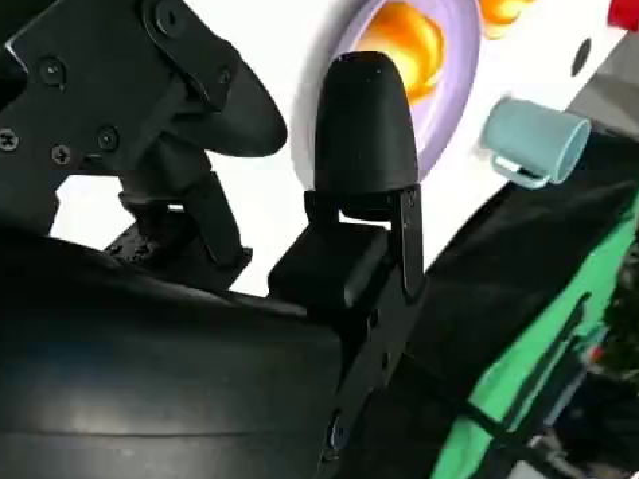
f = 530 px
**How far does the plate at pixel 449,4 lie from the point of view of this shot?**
39.7 cm

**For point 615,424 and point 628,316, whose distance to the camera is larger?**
Point 628,316

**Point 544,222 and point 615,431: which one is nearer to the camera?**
Point 544,222

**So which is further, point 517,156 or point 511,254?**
Point 511,254

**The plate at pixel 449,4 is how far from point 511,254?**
67.2 cm

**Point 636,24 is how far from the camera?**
71.4 cm

